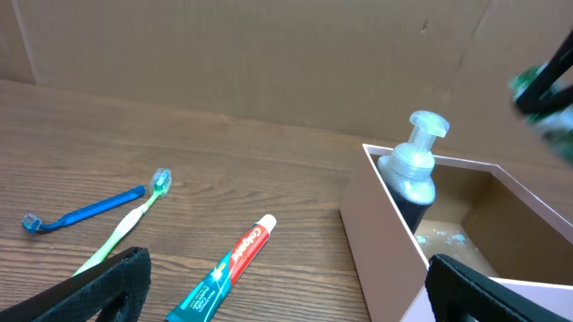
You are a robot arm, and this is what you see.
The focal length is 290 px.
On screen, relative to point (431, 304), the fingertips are higher.
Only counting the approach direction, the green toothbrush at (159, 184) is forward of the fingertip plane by 9 in.
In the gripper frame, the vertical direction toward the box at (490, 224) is down.
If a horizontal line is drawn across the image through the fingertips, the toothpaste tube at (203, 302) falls below it.
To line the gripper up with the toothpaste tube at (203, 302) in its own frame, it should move 3 in left and 5 in down.
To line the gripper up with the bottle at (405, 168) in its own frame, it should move 4 in right and 2 in down.
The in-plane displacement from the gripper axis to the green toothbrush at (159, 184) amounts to 6 in left and 4 in down.
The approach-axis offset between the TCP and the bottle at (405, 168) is 7 in.
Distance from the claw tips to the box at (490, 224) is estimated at 15 in.
